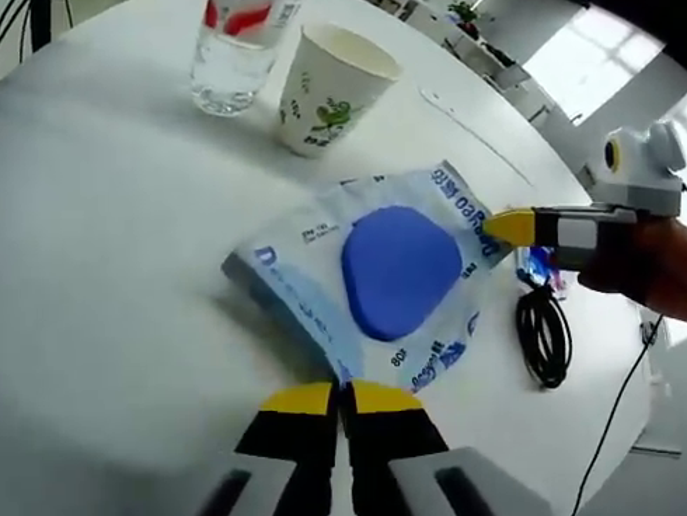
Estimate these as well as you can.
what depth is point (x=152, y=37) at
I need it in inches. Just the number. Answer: 7.3
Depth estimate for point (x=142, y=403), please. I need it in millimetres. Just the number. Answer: 94
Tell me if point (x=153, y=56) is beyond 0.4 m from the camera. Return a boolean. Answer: False
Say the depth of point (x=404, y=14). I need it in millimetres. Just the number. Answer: 2095
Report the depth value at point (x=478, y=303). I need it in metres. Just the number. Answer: 0.212
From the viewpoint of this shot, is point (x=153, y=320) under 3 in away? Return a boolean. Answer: False
